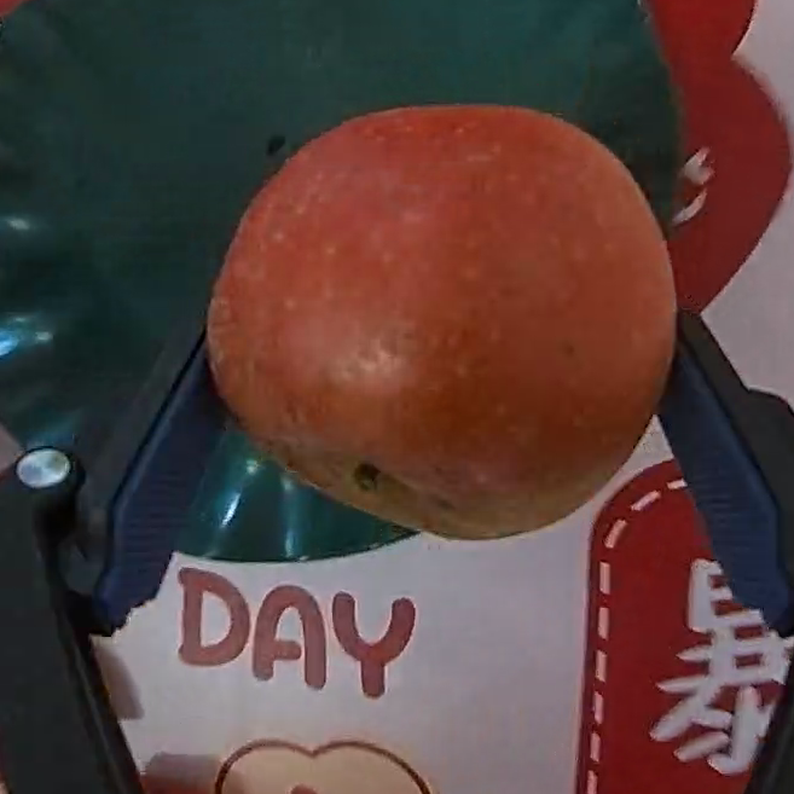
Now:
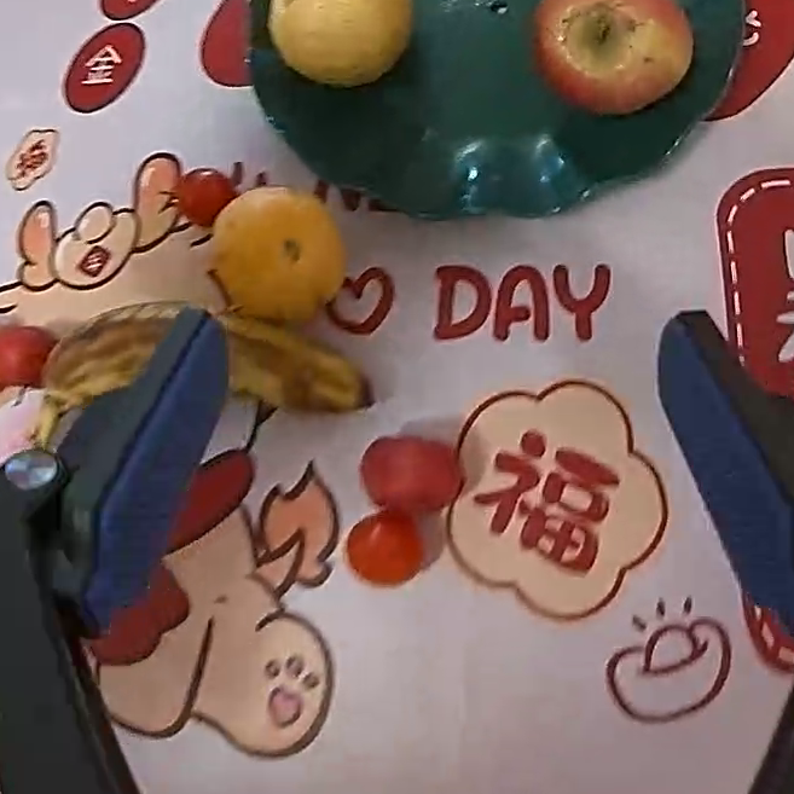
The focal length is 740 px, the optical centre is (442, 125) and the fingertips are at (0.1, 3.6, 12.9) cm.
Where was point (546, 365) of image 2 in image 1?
[322, 718]
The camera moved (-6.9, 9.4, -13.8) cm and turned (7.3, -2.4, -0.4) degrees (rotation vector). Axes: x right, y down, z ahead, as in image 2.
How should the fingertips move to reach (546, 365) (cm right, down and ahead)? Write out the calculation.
In image 1: (322, 718)
Lens distortion: too large to triangulate
Estimated depth ≈ 27.3 cm
Right of the camera ≈ 4.0 cm
Down from the camera ≈ 9.3 cm
From the fingertips = (right, down, depth) − fingertips = (4.0, 9.3, 27.3) − (0.1, 3.6, 12.9) = (3.9, 5.7, 14.4) cm
Is that point where the fingertips would close? no
